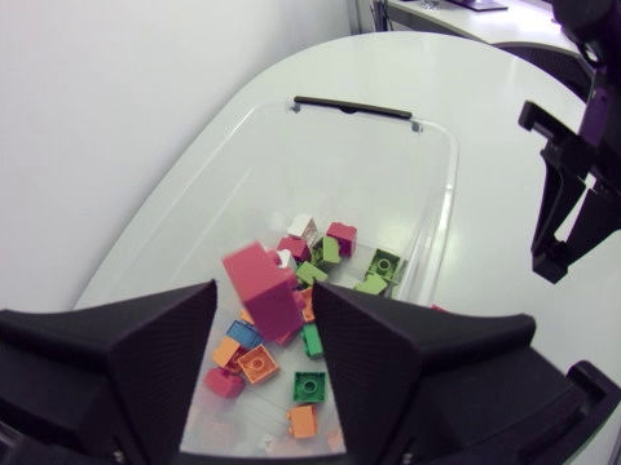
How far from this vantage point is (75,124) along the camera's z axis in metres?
0.31

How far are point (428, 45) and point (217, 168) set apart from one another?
29.39 inches

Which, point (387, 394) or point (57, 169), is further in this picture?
point (57, 169)

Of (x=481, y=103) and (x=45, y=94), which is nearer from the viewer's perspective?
(x=45, y=94)

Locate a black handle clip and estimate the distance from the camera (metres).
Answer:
[353,106], 0.226 metres

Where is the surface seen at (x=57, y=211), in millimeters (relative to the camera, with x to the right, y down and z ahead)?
(-374, -25, 318)

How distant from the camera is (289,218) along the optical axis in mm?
364

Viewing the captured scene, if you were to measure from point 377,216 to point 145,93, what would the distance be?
1.420 feet

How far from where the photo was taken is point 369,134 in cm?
24.3

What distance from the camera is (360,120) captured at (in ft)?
0.77

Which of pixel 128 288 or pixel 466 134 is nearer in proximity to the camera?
pixel 128 288

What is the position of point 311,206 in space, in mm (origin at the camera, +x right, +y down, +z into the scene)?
(1, -33, 364)

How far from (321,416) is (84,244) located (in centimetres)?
43.4

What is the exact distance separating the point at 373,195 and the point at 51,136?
0.44 metres

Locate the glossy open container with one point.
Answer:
[251,169]

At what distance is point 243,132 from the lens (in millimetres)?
246

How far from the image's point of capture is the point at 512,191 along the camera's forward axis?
36.7 centimetres

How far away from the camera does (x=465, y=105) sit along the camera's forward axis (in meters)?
0.49

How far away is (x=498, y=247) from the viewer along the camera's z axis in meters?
0.33

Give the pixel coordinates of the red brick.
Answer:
(260,287)
